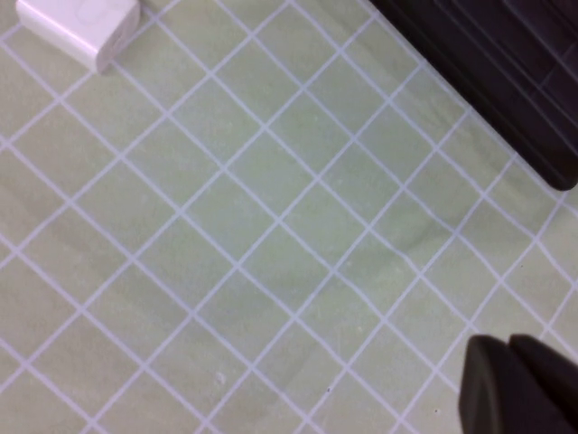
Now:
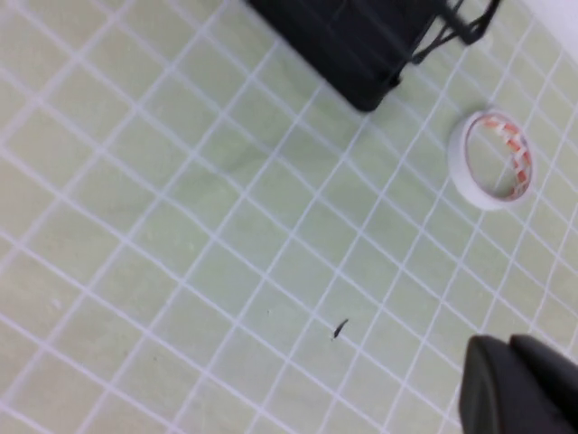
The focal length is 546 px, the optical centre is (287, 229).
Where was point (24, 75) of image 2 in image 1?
[215, 142]
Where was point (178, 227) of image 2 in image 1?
[348, 307]
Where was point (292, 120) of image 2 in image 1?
[477, 197]
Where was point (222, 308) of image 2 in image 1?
[387, 402]
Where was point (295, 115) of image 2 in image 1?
[481, 191]
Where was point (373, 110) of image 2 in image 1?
[570, 189]
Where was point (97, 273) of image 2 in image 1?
[264, 350]
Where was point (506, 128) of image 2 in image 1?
out of view
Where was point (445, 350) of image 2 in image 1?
out of view
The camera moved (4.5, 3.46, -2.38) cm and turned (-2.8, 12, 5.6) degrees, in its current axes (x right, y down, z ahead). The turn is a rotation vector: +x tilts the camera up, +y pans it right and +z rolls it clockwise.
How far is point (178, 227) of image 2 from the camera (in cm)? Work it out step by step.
In image 1: (348, 307)
Lens distortion: small
Without the rotation = (348, 307) rotated by (2.8, -12, -5.6) degrees = (239, 279)
Parallax in x = 239 − 178 = 61 px
Pixels from centre = 239 − 287 = -48 px
Depth = (focal length × move right − pixels from centre × move ahead) / parallax = (546 × 4.5 − (-48) × (-2.38)) / 61 = (2457 − 114.24) / 61 = 2342.76 / 61 = 38.4 cm
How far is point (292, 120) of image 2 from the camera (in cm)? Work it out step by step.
In image 1: (477, 197)
Lens distortion: small
Without the rotation = (477, 197) rotated by (2.8, -12, -5.6) degrees = (352, 160)
Parallax in x = 352 − 292 = 60 px
Pixels from centre = 352 − 287 = 65 px
Depth = (focal length × move right − pixels from centre × move ahead) / parallax = (546 × 4.5 − 65 × (-2.38)) / 60 = (2457 − (-154.7)) / 60 = 2611.7 / 60 = 43.5 cm
